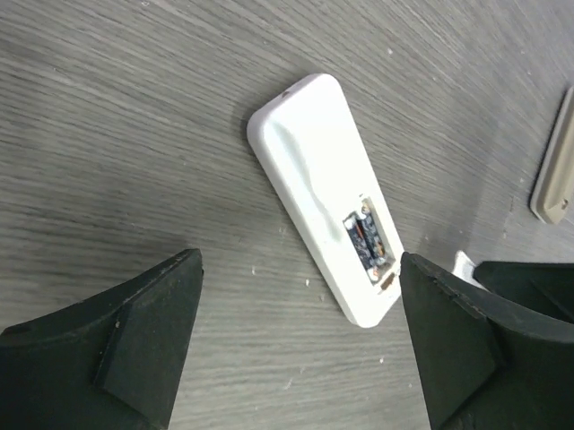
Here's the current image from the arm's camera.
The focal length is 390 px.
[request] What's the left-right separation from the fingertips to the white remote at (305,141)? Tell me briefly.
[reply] It's 0.3 cm right.
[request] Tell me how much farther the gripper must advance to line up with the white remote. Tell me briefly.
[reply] Still 4.5 cm.
